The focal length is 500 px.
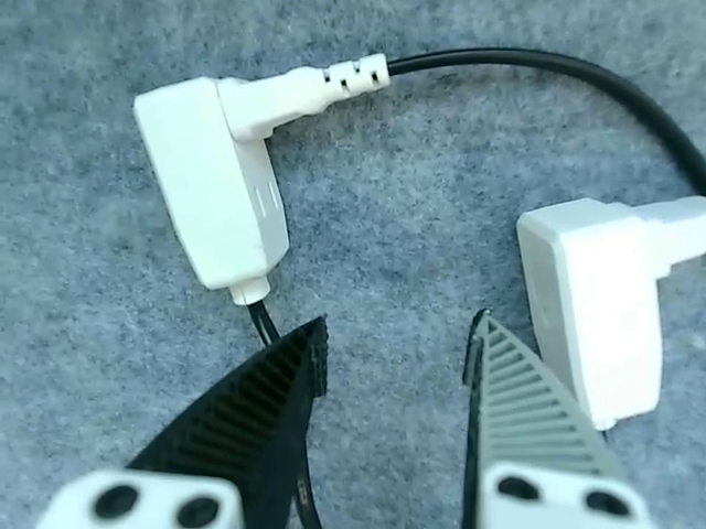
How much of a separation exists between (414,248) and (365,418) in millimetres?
60

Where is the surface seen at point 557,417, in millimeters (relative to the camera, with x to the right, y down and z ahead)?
(37, 28, 91)

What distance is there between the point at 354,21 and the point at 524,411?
0.100 metres

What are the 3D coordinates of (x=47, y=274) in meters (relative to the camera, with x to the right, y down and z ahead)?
(-0.102, 0.003, 0.168)

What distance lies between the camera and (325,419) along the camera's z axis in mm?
166

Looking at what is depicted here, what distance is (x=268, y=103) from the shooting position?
114 millimetres

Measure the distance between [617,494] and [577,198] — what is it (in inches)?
3.14

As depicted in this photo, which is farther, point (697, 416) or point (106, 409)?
point (106, 409)

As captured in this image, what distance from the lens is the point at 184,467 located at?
8.0cm

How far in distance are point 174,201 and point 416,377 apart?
8.8 centimetres

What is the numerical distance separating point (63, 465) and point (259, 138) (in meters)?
0.160

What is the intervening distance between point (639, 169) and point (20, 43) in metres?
0.173

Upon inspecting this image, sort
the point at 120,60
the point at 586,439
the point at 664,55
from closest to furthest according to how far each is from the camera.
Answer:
the point at 586,439 < the point at 664,55 < the point at 120,60

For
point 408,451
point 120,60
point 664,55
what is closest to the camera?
point 664,55

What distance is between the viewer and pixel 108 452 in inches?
7.43

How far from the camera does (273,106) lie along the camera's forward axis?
114 mm

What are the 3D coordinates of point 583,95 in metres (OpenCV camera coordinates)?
(0.057, -0.042, 0.123)

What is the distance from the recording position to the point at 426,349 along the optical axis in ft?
0.498

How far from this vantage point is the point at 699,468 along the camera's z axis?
0.480 ft

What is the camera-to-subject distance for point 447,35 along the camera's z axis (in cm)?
12.4

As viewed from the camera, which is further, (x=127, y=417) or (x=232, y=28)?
(x=127, y=417)

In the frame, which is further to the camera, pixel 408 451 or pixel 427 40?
pixel 408 451

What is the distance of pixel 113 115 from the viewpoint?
0.145m
